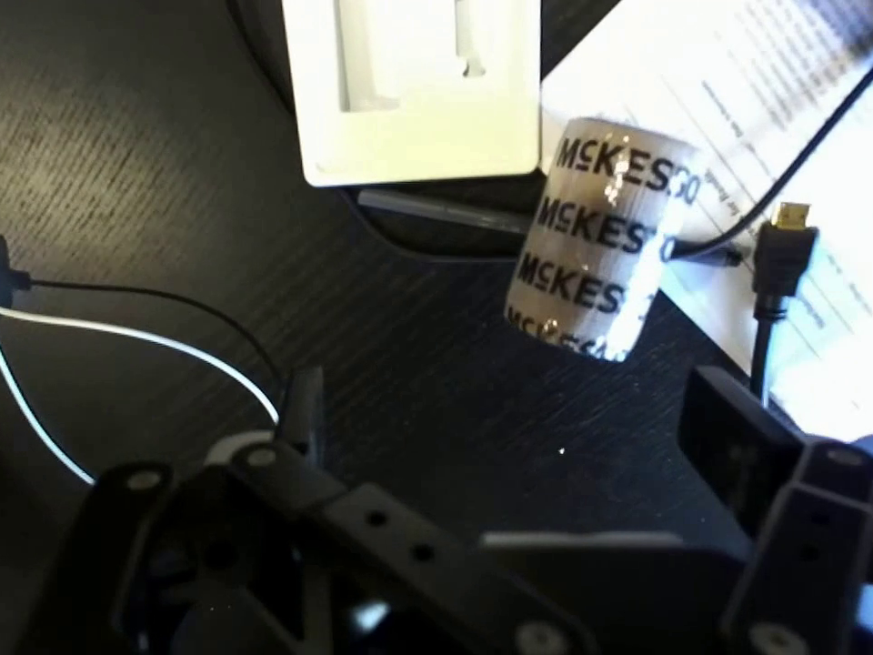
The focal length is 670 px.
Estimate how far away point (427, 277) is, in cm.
30.0
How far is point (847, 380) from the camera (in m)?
0.280
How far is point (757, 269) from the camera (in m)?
0.253
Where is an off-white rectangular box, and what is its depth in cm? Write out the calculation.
Location: (424, 151)
Edges: (294, 93), (539, 93)
Size in the image = 539 - 294 = 245 px
True size: about 9.1 cm
Distance from the camera = focal length * true size / size in the image = 670 * 9.1 / 245 = 24.9 cm
